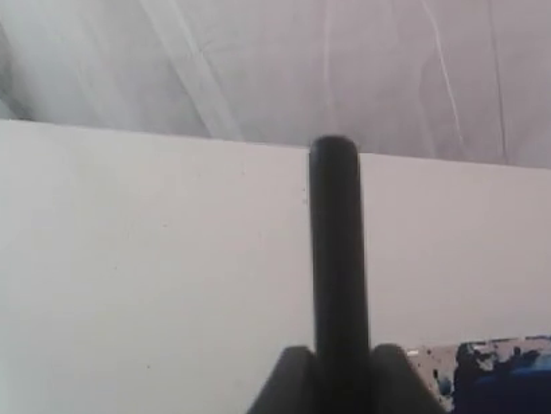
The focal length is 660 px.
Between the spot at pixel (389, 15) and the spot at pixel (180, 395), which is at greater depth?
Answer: The spot at pixel (389, 15)
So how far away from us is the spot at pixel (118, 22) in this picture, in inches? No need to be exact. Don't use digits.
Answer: Thirty-five inches
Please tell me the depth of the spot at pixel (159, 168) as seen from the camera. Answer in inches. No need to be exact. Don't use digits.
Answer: Thirty inches
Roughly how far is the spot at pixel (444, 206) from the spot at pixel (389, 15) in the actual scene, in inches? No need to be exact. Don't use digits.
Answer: Eight inches
